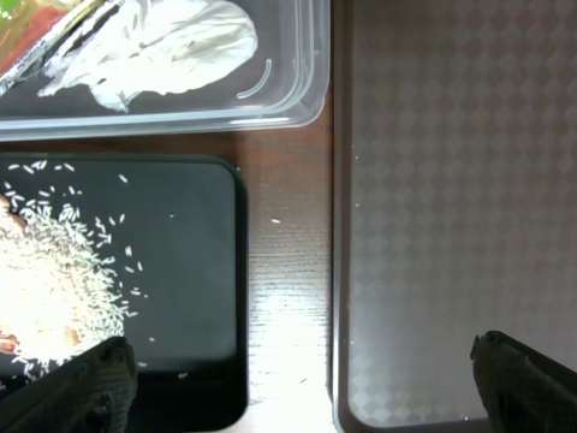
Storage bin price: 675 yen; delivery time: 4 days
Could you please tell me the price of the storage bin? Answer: 675 yen
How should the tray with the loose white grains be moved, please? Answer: Keep it level and move it slowly so the grains don't spill.
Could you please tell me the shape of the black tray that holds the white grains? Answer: Rectangular with rounded corners
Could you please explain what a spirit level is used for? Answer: A spirit level is used to check whether a surface is perfectly horizontal or vertical.
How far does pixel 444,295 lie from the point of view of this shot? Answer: Pixel 444,295 sits about 11.7 inches away.
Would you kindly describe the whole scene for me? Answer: A black tray with a pile of white, rice-like grains sits on a dark brown surface, below a clear plastic container holding crumpled white material and some colorful items. On the right is a large, empty dark tray with a checkered pattern. Two black gripper fingers reach in from the lower edges of the view.
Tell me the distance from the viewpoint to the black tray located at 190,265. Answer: It's roughly 10.8 inches from the lens.
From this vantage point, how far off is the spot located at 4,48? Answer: The spot located at 4,48 sits about 8.2 inches away.
